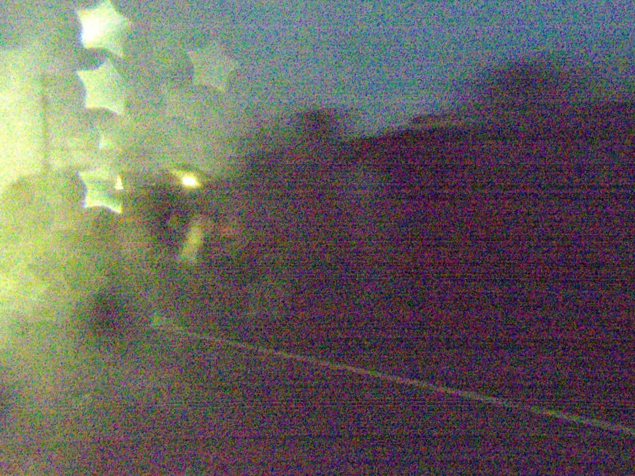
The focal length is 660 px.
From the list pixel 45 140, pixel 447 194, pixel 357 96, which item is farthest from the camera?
pixel 45 140

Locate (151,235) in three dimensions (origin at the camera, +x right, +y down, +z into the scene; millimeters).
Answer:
(-3433, -84, 14370)

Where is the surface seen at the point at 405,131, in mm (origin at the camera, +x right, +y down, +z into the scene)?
(1089, -1275, 7964)

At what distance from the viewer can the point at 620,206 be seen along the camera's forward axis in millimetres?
5935

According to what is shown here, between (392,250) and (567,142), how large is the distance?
8.96ft

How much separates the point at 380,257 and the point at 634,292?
3358mm

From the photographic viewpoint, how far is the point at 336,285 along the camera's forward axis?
8.44 meters

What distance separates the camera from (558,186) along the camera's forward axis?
252 inches

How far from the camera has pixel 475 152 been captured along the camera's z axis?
714cm

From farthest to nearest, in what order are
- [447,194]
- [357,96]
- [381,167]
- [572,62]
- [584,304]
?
[357,96], [381,167], [447,194], [572,62], [584,304]

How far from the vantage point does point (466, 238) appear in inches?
286

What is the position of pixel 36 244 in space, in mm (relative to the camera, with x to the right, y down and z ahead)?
(-7878, 164, 19966)

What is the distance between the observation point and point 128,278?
50.5ft

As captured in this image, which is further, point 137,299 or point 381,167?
point 137,299

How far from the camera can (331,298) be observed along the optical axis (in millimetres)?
9073

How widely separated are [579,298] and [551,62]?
2.43 meters

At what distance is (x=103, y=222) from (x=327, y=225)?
29.1 ft

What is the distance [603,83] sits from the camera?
6.10 m

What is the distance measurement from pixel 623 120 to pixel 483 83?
1.92 m

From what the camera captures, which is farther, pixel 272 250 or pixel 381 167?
pixel 272 250

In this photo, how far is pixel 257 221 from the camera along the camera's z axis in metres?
10.3

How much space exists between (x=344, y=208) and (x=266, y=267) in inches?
72.8

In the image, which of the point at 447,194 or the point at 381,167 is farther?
the point at 381,167
